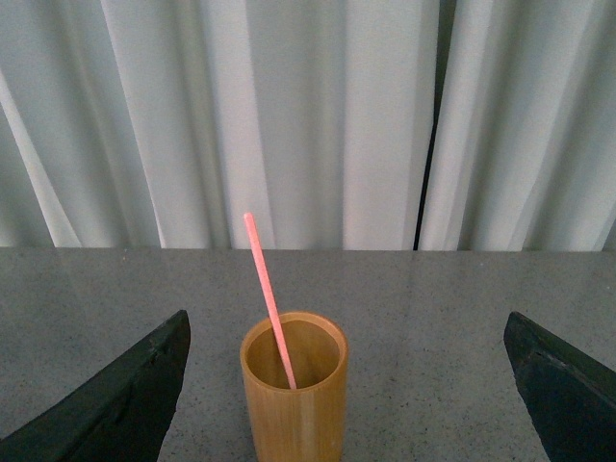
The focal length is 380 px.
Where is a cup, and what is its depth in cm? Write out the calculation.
Position in the image: (298, 423)
Opposite edges: (244, 386), (345, 386)
Apparent span = 345 - 244 = 101 px
Real span: about 7.3 cm
Depth = focal length * real span / apparent span = 380 * 7.3 / 101 = 27.5 cm
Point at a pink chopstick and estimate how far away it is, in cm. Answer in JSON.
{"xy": [248, 220], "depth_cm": 30.3}
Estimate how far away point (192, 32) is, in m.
0.52
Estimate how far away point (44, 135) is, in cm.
55.4
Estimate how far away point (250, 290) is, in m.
0.56
